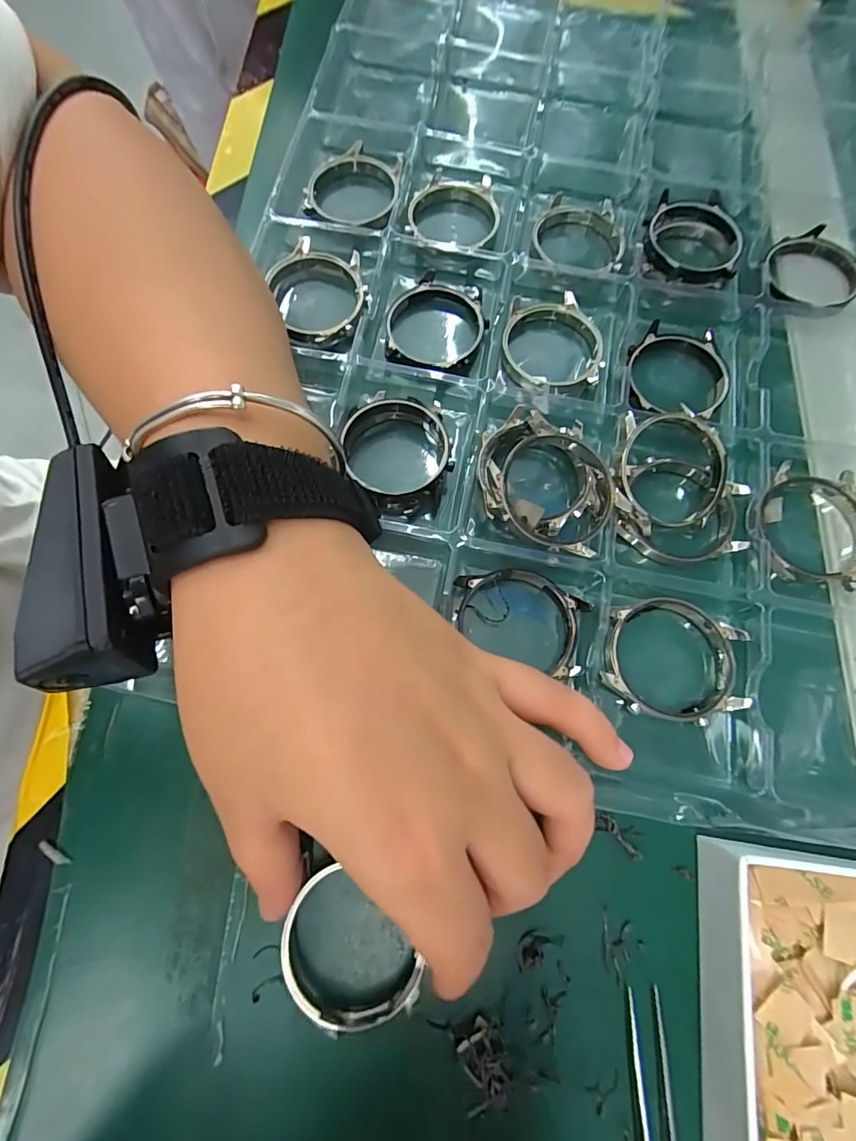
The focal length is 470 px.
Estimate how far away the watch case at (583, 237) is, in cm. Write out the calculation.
Edges: (531, 241), (624, 241)
Actual size ≈ 4.7 cm
Apparent size = 624 − 531 = 93 px
Distance = focal length × actual size / apparent size = 470 × 4.7 / 93 = 23.8 cm
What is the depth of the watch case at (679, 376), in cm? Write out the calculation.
Edges: (627, 371), (729, 372)
Actual size ≈ 4.7 cm
Apparent size = √((729 − 627)² + (372 − 371)²) = 102 px
Distance = focal length × actual size / apparent size = 470 × 4.7 / 102 = 21.7 cm
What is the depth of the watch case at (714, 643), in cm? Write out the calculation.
Edges: (607, 639), (748, 639)
Actual size ≈ 5.4 cm
Apparent size = 748 − 607 = 141 px
Distance = focal length × actual size / apparent size = 470 × 5.4 / 141 = 18.0 cm
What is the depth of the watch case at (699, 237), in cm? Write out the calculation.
Edges: (646, 228), (742, 252)
Actual size ≈ 4.9 cm
Apparent size = √((742 − 646)² + (252 − 228)²) = 99 px
Distance = focal length × actual size / apparent size = 470 × 4.9 / 99 = 23.3 cm
